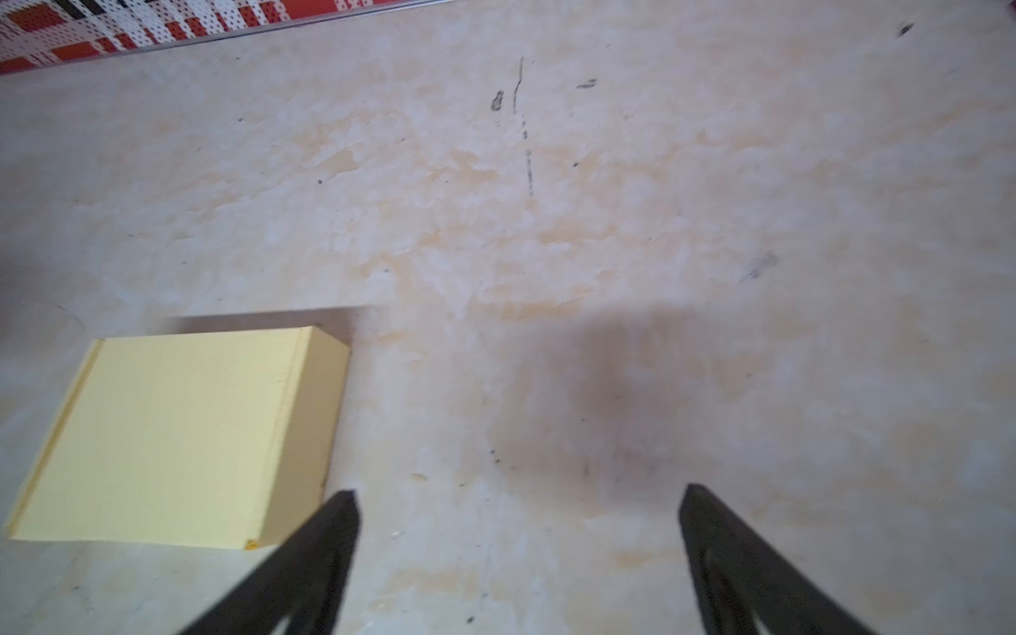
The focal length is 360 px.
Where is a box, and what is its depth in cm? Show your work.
Position in the image: (185, 453)
Endpoints: (174, 544), (182, 334)
Size in pixels = sqrt((182 - 174)**2 + (544 - 334)**2) = 210 px
Real size ~ 10.7 cm
Distance = focal length * real size / size in pixels = 360 * 10.7 / 210 = 18.3 cm
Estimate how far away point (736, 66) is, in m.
0.280
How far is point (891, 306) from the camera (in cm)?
19.8
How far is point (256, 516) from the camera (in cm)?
16.8
